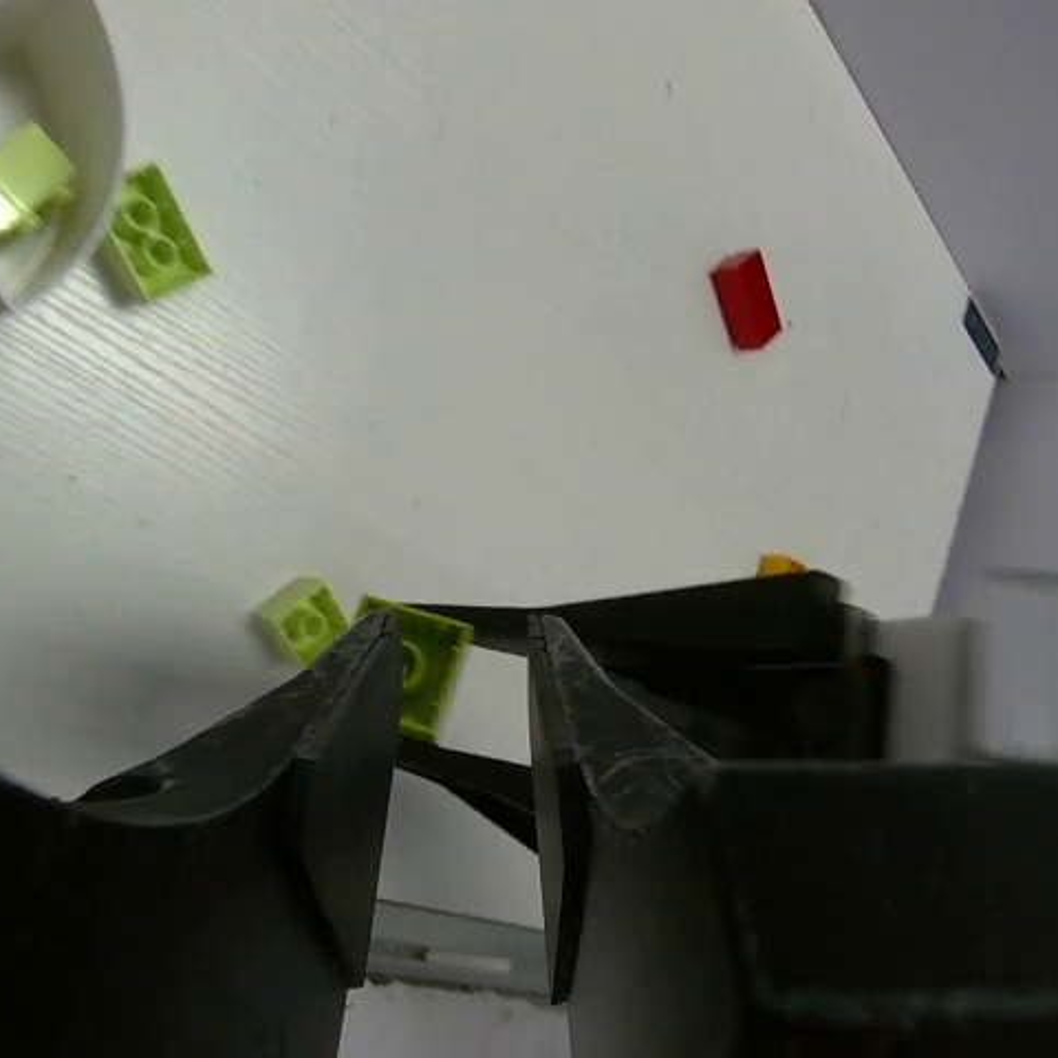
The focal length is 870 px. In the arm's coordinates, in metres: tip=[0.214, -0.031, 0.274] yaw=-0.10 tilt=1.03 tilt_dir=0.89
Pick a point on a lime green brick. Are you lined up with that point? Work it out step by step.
Lime green brick: at (300, 618)
Going straight down, the gripper lands at: (41, 539)
Error right in the picture ≈ 0.104 m
Error up in the picture ≈ -0.041 m
Picture right, in the arm's axes = (cos(yaw), sin(yaw)) = (cos(-0.10), sin(-0.10)) = (0.995, -0.100)
Picture up, in the arm's axes = (-sin(yaw), cos(yaw)) = (0.100, 0.995)
Move = error right × picture right + error up × picture up = 0.104 × (0.995, -0.100) + (-0.041) × (0.100, 0.995) = (0.099, -0.051) m
Target = tip + move = (0.214, -0.031) + (0.099, -0.051) = (0.313, -0.082) m
Distance to move = √(0.099² + (-0.051)²) = 0.111 m
Lined up (within 0.02 m)? 0.111 ≥ 0.02, so no
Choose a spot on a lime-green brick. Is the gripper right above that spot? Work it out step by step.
Lime-green brick: at (153, 254)
Going straight down, the gripper lands at: (41, 539)
Error right in the picture ≈ 0.043 m
Error up in the picture ≈ 0.116 m
Picture right, in the arm's axes = (cos(yaw), sin(yaw)) = (cos(-0.10), sin(-0.10)) = (0.995, -0.100)
Picture up, in the arm's axes = (-sin(yaw), cos(yaw)) = (0.100, 0.995)
Move = error right × picture right + error up × picture up = 0.043 × (0.995, -0.100) + 0.116 × (0.100, 0.995) = (0.054, 0.111) m
Target = tip + move = (0.214, -0.031) + (0.054, 0.111) = (0.268, 0.080) m
Distance to move = √(0.054² + 0.111²) = 0.123 m
Lined up (within 0.02 m)? 0.123 ≥ 0.02, so no
